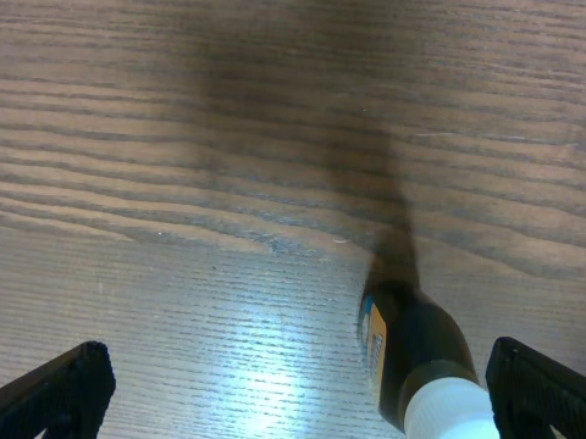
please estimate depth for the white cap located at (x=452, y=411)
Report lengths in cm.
About 10.3 centimeters from the camera.
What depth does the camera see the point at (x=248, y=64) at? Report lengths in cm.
Close to 20.8 centimeters.
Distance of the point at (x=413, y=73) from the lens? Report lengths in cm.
I'd estimate 20.7 centimeters.
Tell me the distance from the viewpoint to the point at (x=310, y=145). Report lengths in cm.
Roughly 21.0 centimeters.
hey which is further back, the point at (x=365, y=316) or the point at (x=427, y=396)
The point at (x=365, y=316) is more distant.
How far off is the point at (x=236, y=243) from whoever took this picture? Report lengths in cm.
About 21.4 centimeters from the camera.
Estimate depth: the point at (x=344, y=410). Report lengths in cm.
Looks like 22.0 centimeters.
